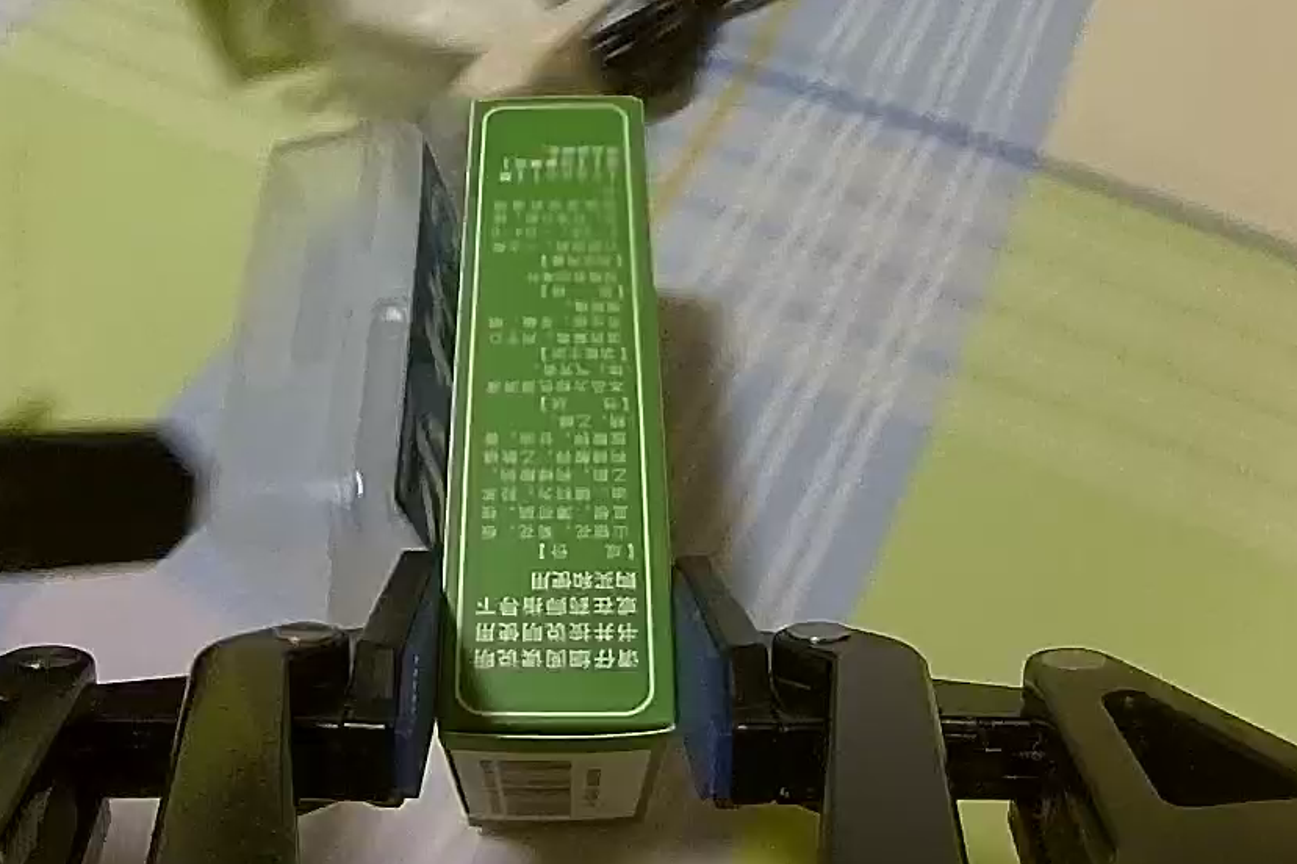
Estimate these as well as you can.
the long green box grip opening: 24 mm
the long green box depth estimate: 131 mm
